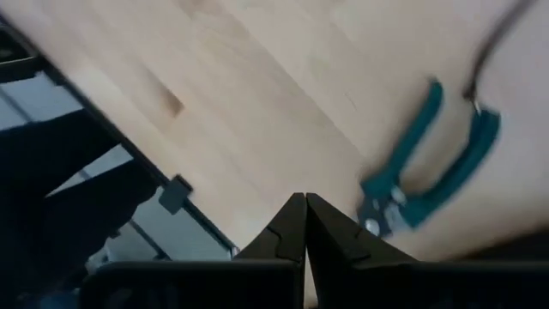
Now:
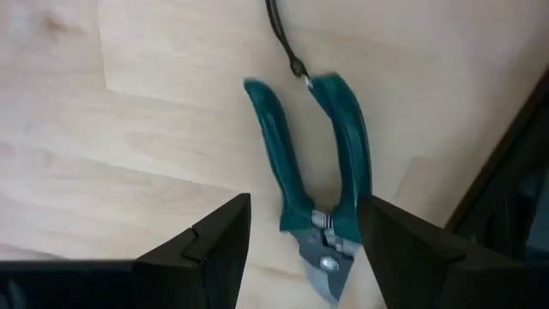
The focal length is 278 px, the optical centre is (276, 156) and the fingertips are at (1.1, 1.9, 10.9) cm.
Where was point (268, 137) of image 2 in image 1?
[410, 125]
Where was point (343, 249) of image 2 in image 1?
[392, 224]
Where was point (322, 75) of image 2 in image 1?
[492, 111]
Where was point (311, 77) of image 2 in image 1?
[481, 106]
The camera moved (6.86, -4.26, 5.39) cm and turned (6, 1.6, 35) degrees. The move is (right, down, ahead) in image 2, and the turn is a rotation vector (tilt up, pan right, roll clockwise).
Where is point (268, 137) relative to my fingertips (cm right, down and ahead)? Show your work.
Match in image 1: (410, 125)
Lens distortion: small
With the camera's turn undone = (410, 125) rotated by (-6, -1.6, -35) degrees = (366, 86)
Parallax in x = 366 − 268 = 98 px
Pixels from centre = 366 − 276 = 90 px
Depth = (focal length × move right − pixels from centre × move ahead) ÷ parallax = (278 × 6.86 − 90 × 5.39) ÷ 98 = (1907.08 − 485.1) ÷ 98 = 1421.98 ÷ 98 = 14.5 cm
Right of the camera = (x − centre x) × depth ÷ focal length = (268 − 276) × 14.5 ÷ 278 = -0.4 cm
Down from the camera = (y − centre y) × depth ÷ focal length = (137 − 156) × 14.5 ÷ 278 = -1.0 cm
From the fingertips = (right, down, depth) − fingertips = (-0.4, -1.0, 14.5) − (1.1, 1.9, 10.9) = (-1.5, -2.9, 3.6) cm
Between the fingers? no
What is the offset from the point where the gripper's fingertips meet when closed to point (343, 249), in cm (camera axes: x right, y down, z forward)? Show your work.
Match in image 1: (392, 224)
Lens distortion: small
With the camera's turn undone = (392, 224) rotated by (-6, -1.6, -35) degrees = (412, 175)
Parallax in y = 175 − 249 = -74 px
Pixels from centre = 175 − 156 = 19 px
Depth = (focal length × move down − pixels from centre × move ahead) ÷ parallax = (278 × (-4.26) − 19 × 5.39) ÷ (-74) = (-1184.28 − 102.41) ÷ (-74) = -1286.69 ÷ (-74) = 17.4 cm
Right of the camera = (x − centre x) × depth ÷ focal length = (343 − 276) × 17.4 ÷ 278 = 4.2 cm
Down from the camera = (y − centre y) × depth ÷ focal length = (249 − 156) × 17.4 ÷ 278 = 5.8 cm
From the fingertips = (right, down, depth) − fingertips = (4.2, 5.8, 17.4) − (1.1, 1.9, 10.9) = (3.1, 3.9, 6.5) cm
Between the fingers? no
